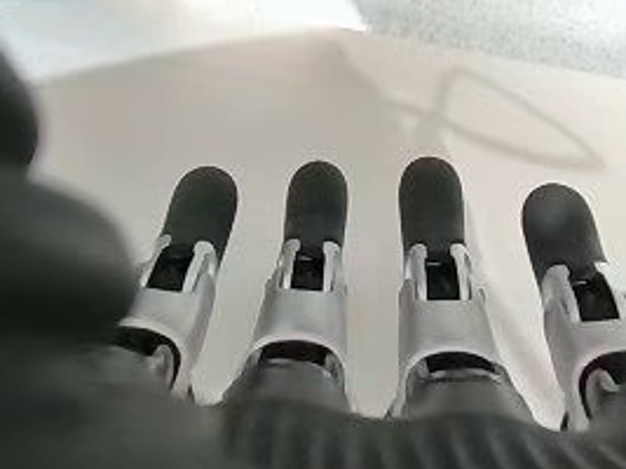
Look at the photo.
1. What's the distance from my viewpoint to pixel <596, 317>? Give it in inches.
3.6
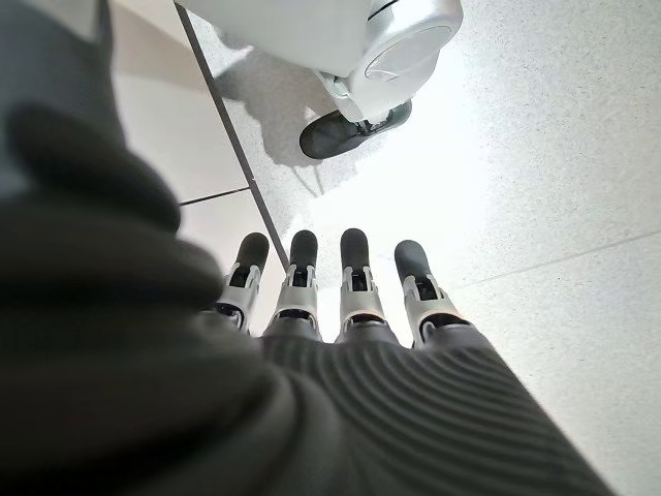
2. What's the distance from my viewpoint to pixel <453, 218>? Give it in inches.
19.5
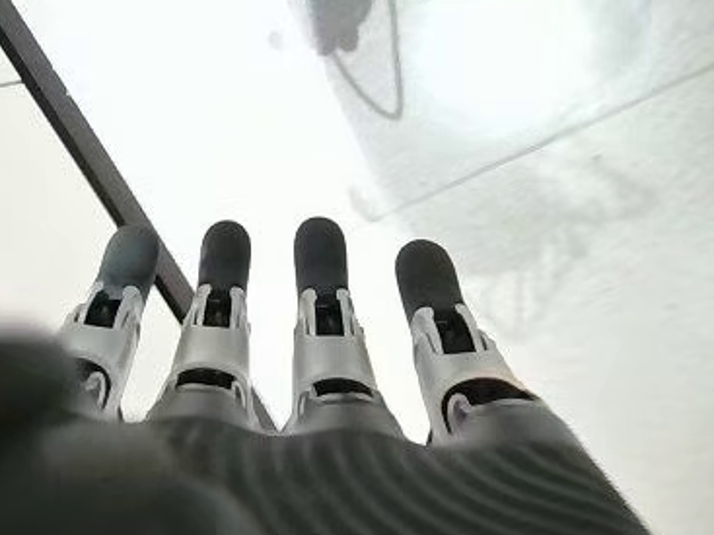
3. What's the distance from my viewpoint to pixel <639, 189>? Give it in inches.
21.6
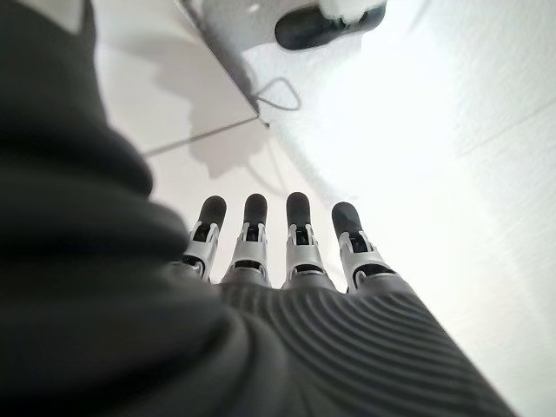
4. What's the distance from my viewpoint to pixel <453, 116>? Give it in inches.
17.7
